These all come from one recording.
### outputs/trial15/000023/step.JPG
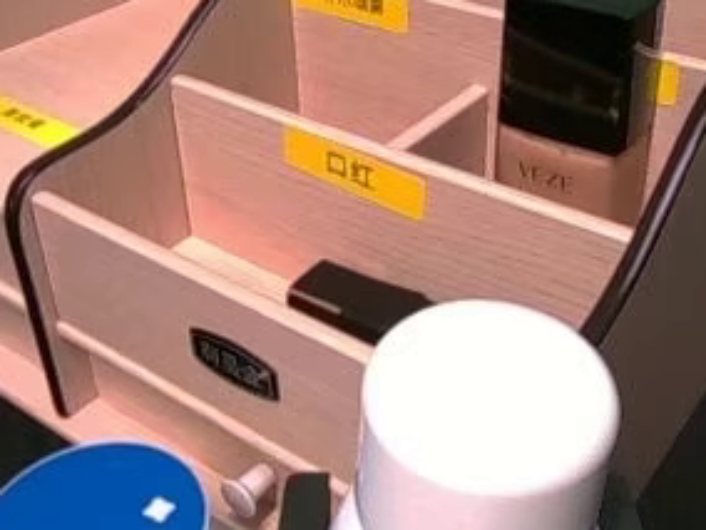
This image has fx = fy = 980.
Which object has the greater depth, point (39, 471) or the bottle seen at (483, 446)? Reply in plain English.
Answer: In this photo, of point (39, 471) and the bottle seen at (483, 446), the more distant one is point (39, 471).
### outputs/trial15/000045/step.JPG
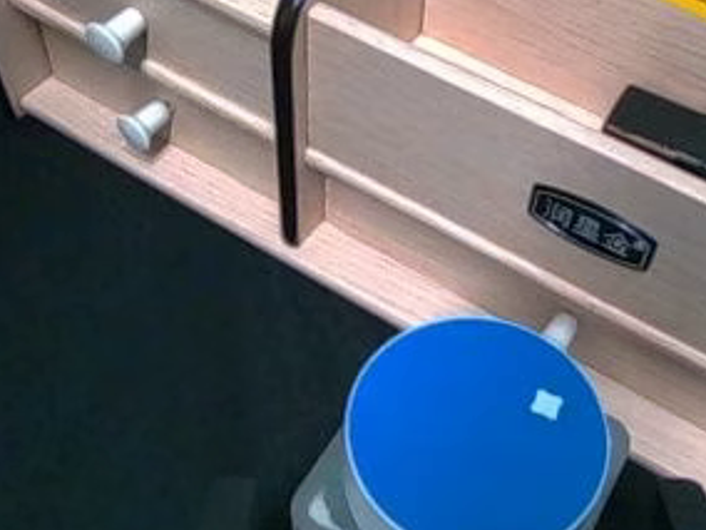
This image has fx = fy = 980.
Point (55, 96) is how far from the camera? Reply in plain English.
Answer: The camera sees point (55, 96) at a depth of 0.32 m.
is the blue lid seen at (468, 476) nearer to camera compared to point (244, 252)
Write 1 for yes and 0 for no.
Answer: 1
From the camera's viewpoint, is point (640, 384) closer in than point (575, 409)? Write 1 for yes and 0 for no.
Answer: 0
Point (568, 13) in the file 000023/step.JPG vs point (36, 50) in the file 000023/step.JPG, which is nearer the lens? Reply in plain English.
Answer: Of point (36, 50) in the file 000023/step.JPG and point (568, 13) in the file 000023/step.JPG, the one nearer the lens is point (568, 13) in the file 000023/step.JPG.
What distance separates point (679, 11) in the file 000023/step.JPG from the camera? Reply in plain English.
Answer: The distance from the camera to point (679, 11) in the file 000023/step.JPG is 0.31 m.
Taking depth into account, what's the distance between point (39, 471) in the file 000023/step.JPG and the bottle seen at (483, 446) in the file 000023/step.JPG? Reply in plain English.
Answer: The actual distance between point (39, 471) in the file 000023/step.JPG and the bottle seen at (483, 446) in the file 000023/step.JPG is close to 0.16 m.
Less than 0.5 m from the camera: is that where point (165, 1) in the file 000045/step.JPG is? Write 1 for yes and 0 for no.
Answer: 1
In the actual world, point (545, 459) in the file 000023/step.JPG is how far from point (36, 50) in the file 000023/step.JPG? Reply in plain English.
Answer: Point (545, 459) in the file 000023/step.JPG and point (36, 50) in the file 000023/step.JPG sit about 0.32 m from each other.
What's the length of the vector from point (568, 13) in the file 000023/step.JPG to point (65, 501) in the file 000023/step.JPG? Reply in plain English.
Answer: Point (568, 13) in the file 000023/step.JPG and point (65, 501) in the file 000023/step.JPG are 0.17 m apart.
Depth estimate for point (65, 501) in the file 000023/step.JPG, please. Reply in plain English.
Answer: Point (65, 501) in the file 000023/step.JPG lies at roughly 0.24 m from the camera.
